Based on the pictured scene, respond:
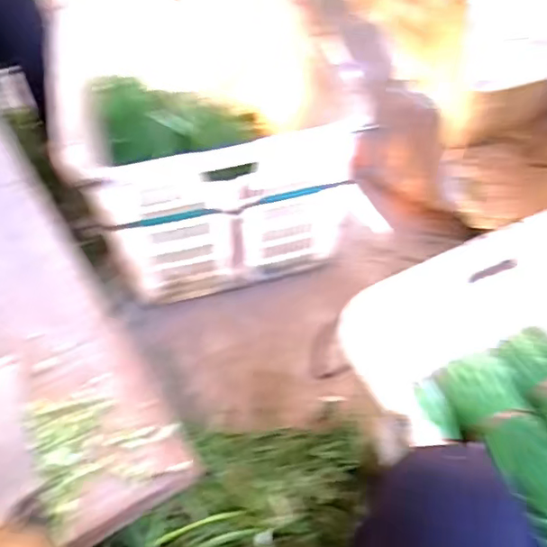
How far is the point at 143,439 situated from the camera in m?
0.491

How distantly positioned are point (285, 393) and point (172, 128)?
63.9cm

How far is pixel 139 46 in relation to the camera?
135.3 centimetres

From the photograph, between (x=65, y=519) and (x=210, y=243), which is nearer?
(x=65, y=519)

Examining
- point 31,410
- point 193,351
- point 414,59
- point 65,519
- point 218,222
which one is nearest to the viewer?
point 65,519

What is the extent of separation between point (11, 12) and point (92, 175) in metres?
0.510

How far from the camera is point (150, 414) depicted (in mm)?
521

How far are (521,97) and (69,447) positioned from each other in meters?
1.199

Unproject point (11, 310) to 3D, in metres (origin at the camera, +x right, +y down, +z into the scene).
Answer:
(-0.279, 0.040, 0.589)

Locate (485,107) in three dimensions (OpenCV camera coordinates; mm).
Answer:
(474, -370, 1271)

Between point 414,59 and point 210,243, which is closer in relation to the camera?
point 210,243

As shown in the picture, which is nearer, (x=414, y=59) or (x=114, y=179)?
(x=114, y=179)

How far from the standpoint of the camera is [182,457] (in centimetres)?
48.6

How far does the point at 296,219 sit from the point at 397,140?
263mm

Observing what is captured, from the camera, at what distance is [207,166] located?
2.748ft

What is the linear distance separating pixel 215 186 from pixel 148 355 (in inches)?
13.58

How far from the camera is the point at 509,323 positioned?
34.07 inches

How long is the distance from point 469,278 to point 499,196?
0.777 meters

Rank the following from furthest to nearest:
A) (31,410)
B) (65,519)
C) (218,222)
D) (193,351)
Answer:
(193,351), (218,222), (31,410), (65,519)

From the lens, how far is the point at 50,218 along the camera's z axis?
0.699 m

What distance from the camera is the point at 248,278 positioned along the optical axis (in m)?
1.050

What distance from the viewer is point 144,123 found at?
118.7 centimetres

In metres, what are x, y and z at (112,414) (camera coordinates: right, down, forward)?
(-0.147, 0.129, 0.500)
